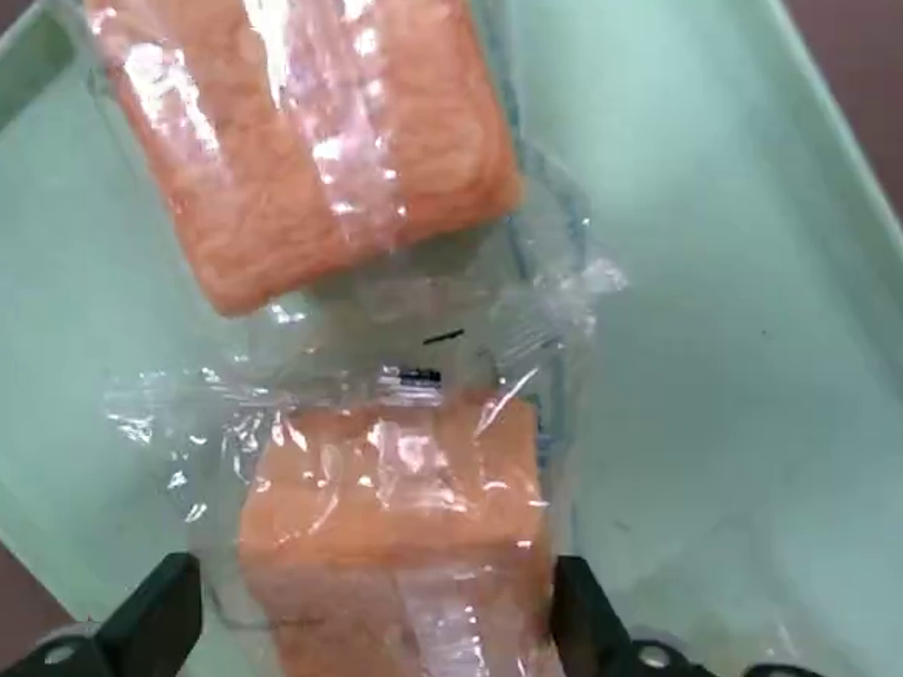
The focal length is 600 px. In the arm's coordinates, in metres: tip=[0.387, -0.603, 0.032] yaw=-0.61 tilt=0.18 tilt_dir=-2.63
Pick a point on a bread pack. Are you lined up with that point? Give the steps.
Bread pack: pixel (396, 563)
Going straight down, the gripper lands at: (380, 564)
Gap right in the image ≈ 0.007 m
Gap up in the image ≈ 0.020 m
Image right, in the arm's axes = (cos(yaw), sin(yaw)) = (cos(-0.61), sin(-0.61)) = (0.820, -0.573)
Image up, in the arm's axes = (-sin(yaw), cos(yaw)) = (0.573, 0.820)
Move = gap right × image right + gap up × image up = 0.007 × (0.820, -0.573) + 0.020 × (0.573, 0.820) = (0.017, 0.012) m
Target = tip + move = (0.387, -0.603) + (0.017, 0.012) = (0.404, -0.591) m
Distance to move = √(0.017² + 0.012²) = 0.021 m
Lined up (within 0.02 m)? 0.021 ≥ 0.02, so no
